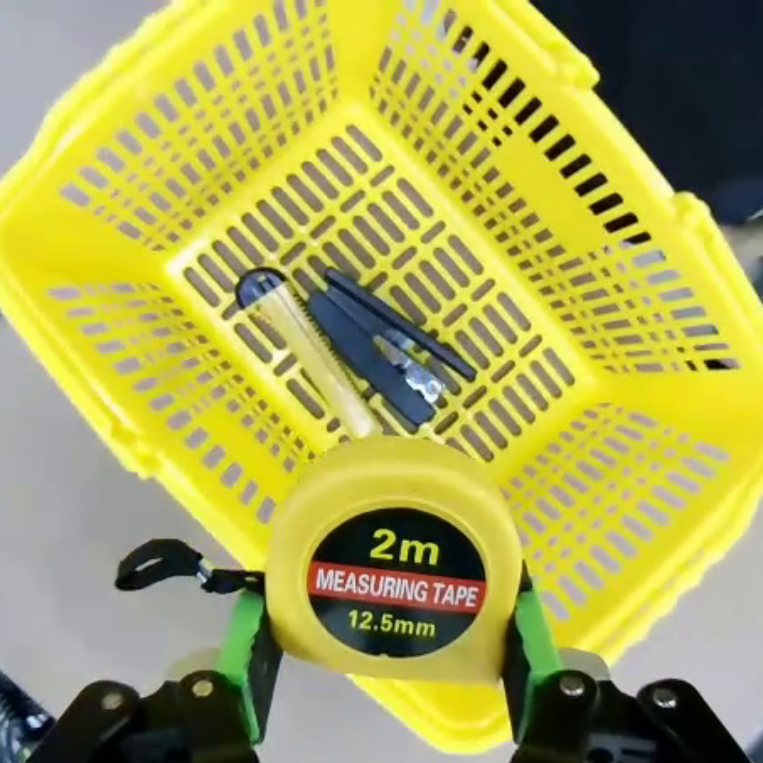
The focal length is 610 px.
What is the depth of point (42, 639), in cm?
43.7
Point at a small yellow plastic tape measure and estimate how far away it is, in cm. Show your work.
Pixel: (393, 571)
Opposite edges: (272, 541), (519, 574)
Apparent size = √((519 - 272)² + (574 - 541)²) = 249 px
True size ≈ 5.1 cm
Distance = focal length × true size / apparent size = 610 × 5.1 / 249 = 12.5 cm
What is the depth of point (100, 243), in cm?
30.5
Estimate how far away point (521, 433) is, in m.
0.439
